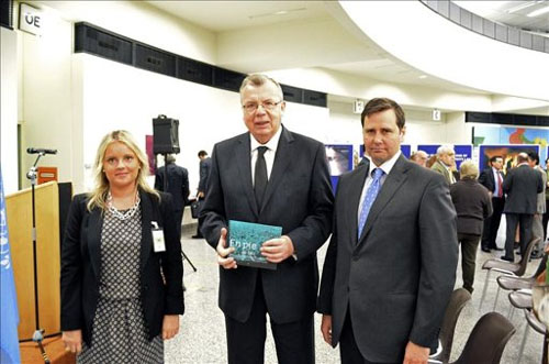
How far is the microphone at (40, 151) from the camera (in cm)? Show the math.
Opposite edges: (26, 150), (57, 152)
Physical span across the line of sight ≈ 23.6 cm
Span in the image = sqrt((57 - 26)^2 + (152 - 150)^2) = 31 px
Focal length ≈ 420 px
Depth = focal length * physical span / span in the image = 420 * 23.6 / 31 = 319.7 cm
